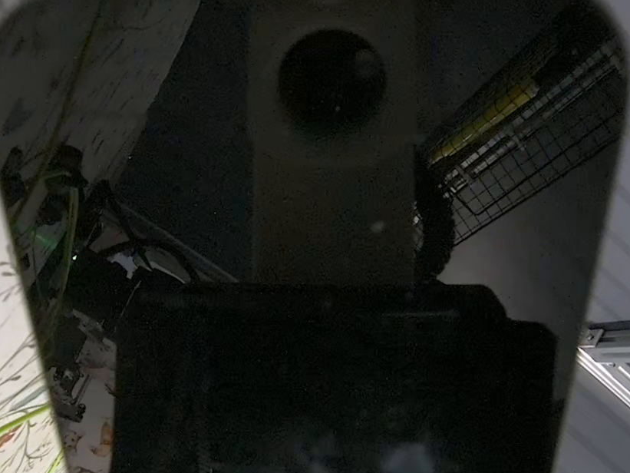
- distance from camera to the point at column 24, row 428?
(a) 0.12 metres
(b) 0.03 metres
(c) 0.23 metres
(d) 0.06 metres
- (c) 0.23 metres
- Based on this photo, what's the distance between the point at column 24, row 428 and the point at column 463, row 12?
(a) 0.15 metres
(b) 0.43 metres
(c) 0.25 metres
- (c) 0.25 metres
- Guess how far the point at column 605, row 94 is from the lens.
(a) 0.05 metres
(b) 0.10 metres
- (a) 0.05 metres
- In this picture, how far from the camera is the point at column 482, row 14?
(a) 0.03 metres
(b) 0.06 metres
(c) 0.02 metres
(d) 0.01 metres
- (b) 0.06 metres
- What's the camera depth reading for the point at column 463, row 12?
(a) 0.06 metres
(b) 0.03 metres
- (a) 0.06 metres
